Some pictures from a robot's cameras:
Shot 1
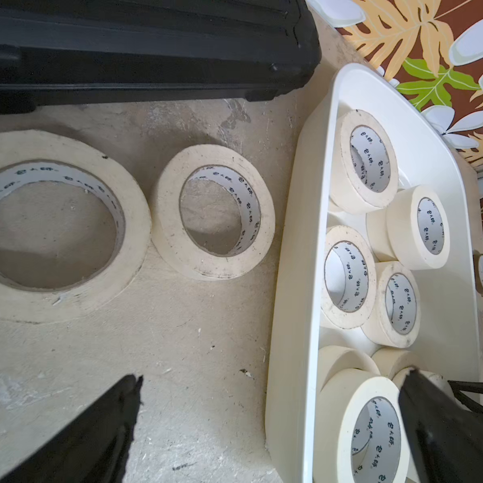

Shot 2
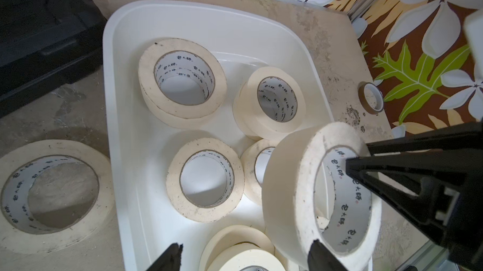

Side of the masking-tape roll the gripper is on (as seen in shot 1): right
